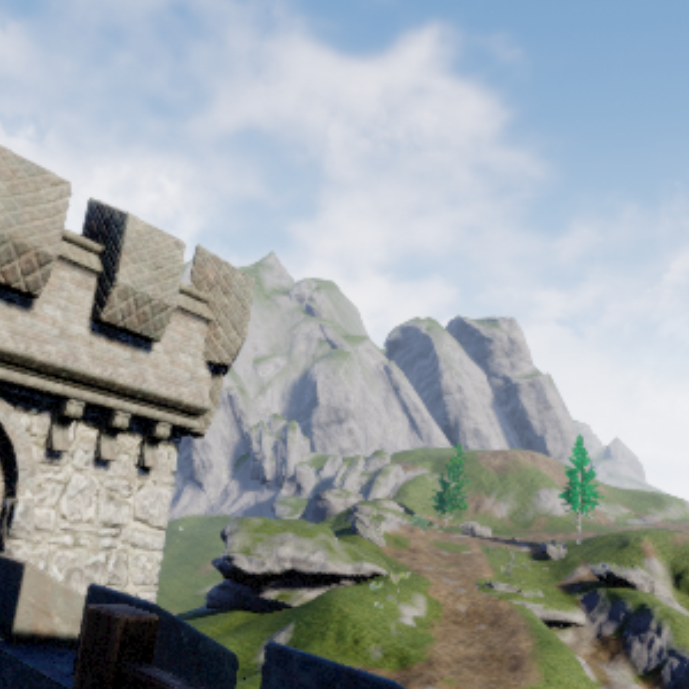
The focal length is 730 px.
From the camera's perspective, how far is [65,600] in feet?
30.6

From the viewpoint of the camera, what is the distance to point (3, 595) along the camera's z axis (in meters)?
9.17

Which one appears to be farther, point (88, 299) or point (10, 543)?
point (88, 299)

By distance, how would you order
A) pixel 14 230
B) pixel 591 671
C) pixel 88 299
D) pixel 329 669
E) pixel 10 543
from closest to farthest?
pixel 329 669 < pixel 14 230 < pixel 10 543 < pixel 88 299 < pixel 591 671

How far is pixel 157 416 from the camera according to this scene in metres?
12.8

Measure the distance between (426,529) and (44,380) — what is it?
226ft

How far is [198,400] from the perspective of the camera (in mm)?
13619

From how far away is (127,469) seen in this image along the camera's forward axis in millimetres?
12685

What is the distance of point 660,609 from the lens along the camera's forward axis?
54179mm

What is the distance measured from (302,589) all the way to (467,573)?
14.4m

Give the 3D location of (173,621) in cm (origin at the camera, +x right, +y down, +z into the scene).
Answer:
(-175, 279, 715)

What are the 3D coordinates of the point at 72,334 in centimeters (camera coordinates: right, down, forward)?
(-438, -15, 1124)

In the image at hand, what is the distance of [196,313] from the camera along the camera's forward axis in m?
13.6

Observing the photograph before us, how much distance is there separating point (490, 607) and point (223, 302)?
46.0 metres

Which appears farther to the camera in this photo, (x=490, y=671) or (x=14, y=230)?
(x=490, y=671)

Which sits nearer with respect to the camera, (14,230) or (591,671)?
(14,230)

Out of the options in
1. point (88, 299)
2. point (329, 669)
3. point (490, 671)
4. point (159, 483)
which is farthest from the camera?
point (490, 671)

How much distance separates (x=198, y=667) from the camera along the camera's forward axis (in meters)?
7.32

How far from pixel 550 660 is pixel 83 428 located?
39369mm

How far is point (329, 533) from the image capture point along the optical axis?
61.6 m

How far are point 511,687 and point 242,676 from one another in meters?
16.2

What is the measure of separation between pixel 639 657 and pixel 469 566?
53.8ft

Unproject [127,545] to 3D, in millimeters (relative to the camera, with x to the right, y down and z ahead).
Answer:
(-3924, 3597, 12611)
